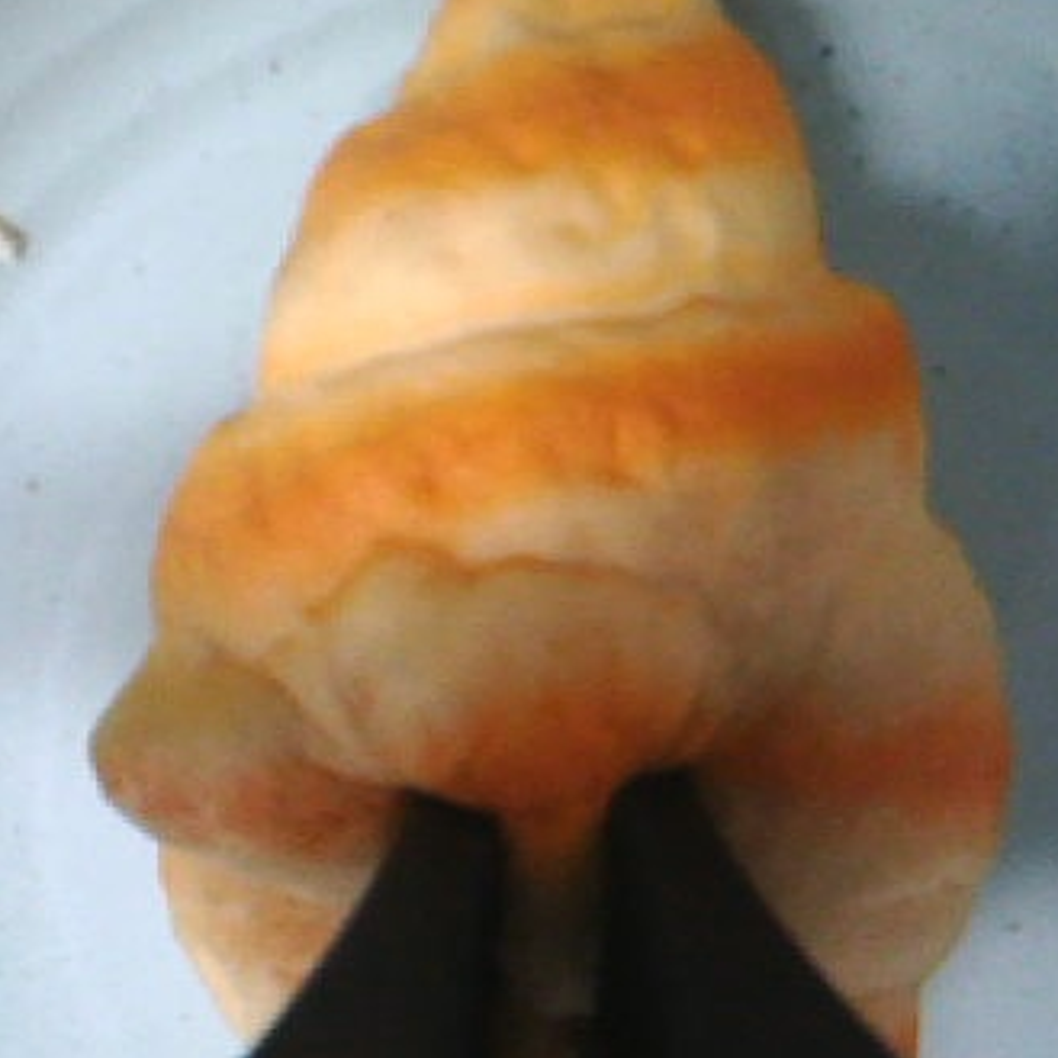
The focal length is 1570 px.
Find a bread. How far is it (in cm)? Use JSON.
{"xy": [554, 516], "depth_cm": 11.3}
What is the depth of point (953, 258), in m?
0.151
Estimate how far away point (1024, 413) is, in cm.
15.4
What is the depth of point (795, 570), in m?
0.120
